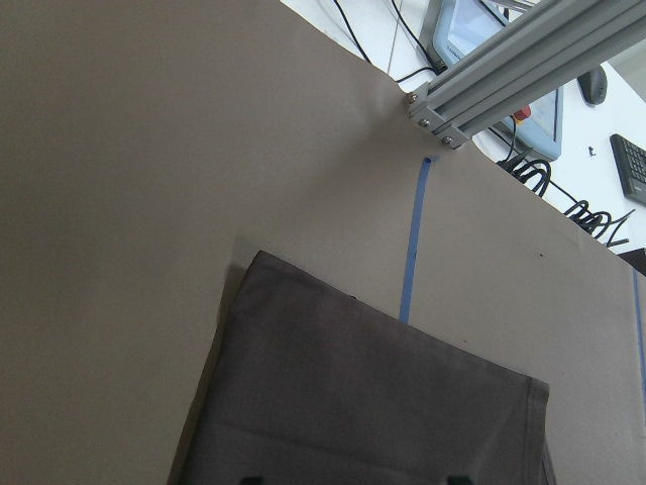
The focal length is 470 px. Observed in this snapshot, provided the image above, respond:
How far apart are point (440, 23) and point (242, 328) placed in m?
0.604

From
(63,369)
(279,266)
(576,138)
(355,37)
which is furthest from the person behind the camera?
(576,138)

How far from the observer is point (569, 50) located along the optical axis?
35.6cm

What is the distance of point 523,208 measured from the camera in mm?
533

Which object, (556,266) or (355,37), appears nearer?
(556,266)

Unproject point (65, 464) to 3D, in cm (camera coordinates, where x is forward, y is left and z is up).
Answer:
(22.7, 12.6, -10.6)

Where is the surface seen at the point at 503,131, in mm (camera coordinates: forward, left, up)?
(731, -280, 176)

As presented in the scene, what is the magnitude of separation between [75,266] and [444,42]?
61.8 cm

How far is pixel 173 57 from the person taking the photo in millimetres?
327

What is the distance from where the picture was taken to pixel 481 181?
0.500 m

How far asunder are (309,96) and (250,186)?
10.8 centimetres

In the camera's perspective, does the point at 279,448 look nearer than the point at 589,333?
Yes

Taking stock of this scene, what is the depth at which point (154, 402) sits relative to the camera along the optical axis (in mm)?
258

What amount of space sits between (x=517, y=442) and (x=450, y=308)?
0.131m

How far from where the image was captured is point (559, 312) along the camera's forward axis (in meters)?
0.518

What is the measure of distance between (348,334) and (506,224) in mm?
254

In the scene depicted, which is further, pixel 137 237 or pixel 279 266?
pixel 279 266

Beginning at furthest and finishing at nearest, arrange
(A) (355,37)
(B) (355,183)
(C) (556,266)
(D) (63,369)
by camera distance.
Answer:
(A) (355,37), (C) (556,266), (B) (355,183), (D) (63,369)

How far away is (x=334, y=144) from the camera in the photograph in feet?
1.286

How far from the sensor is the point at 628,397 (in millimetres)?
551

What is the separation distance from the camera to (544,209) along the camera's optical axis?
0.558 m

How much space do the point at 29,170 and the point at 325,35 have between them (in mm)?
276

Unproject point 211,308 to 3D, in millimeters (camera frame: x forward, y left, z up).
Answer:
(292, 70, -39)
